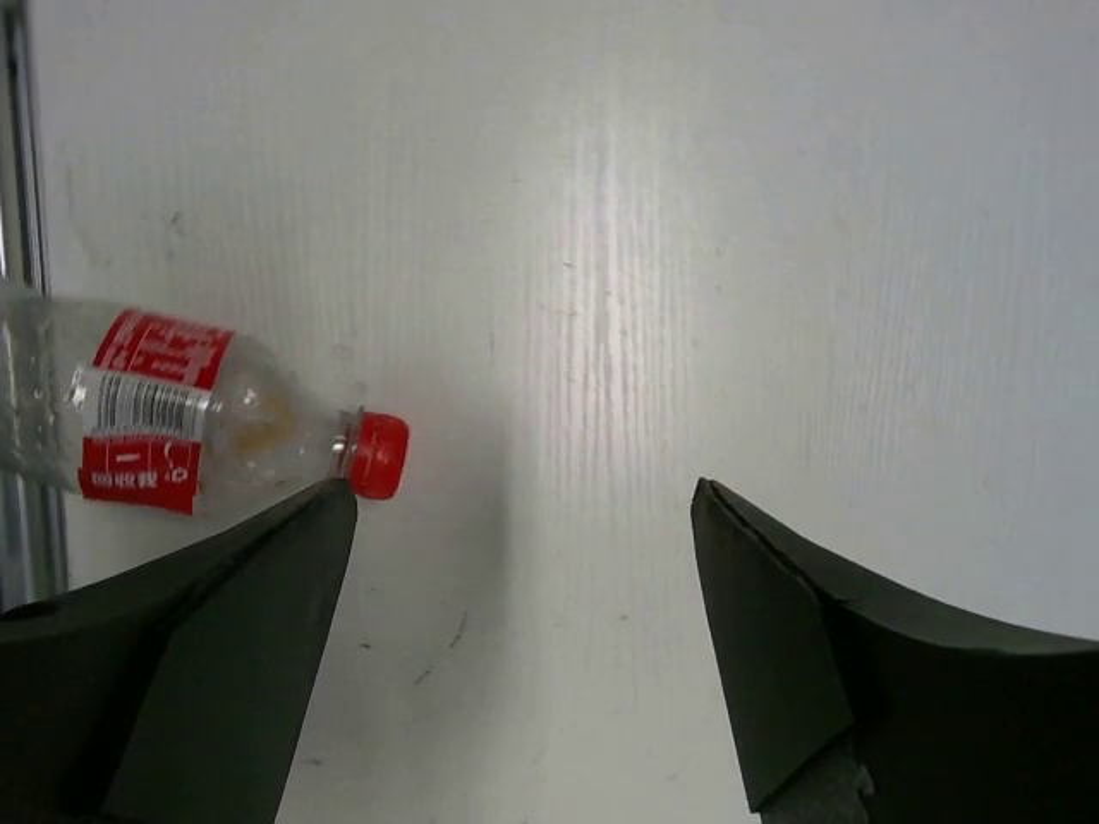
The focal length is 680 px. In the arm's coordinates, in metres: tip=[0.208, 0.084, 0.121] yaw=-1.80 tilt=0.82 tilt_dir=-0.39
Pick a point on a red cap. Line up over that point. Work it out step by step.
Red cap: pixel (383, 433)
Spot straight below the gripper: (483, 442)
Gap right in the picture ≈ -0.036 m
Gap up in the picture ≈ 0.006 m
Picture right, in the arm's axes = (cos(yaw), sin(yaw)) = (cos(-1.80), sin(-1.80)) = (-0.227, -0.974)
Picture up, in the arm's axes = (-sin(yaw), cos(yaw)) = (0.974, -0.227)
Move = gap right × picture right + gap up × picture up = -0.036 × (-0.227, -0.974) + 0.006 × (0.974, -0.227) = (0.014, 0.034) m
Goal = tip + move = (0.208, 0.084) + (0.014, 0.034) = (0.222, 0.118) m
Length of the move = √(0.014² + 0.034²) = 0.037 m
Lined up before moving (within 0.02 m)? 0.037 ≥ 0.02, so no
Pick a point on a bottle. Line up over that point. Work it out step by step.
Bottle: pixel (139, 407)
Spot straight below the gripper: (483, 442)
Gap right in the picture ≈ -0.101 m
Gap up in the picture ≈ 0.016 m
Picture right, in the arm's axes = (cos(yaw), sin(yaw)) = (cos(-1.80), sin(-1.80)) = (-0.227, -0.974)
Picture up, in the arm's axes = (-sin(yaw), cos(yaw)) = (0.974, -0.227)
Move = gap right × picture right + gap up × picture up = -0.101 × (-0.227, -0.974) + 0.016 × (0.974, -0.227) = (0.039, 0.095) m
Goal = tip + move = (0.208, 0.084) + (0.039, 0.095) = (0.247, 0.179) m
Length of the move = √(0.039² + 0.095²) = 0.103 m
Lined up before moving (within 0.02 m)? 0.103 ≥ 0.02, so no
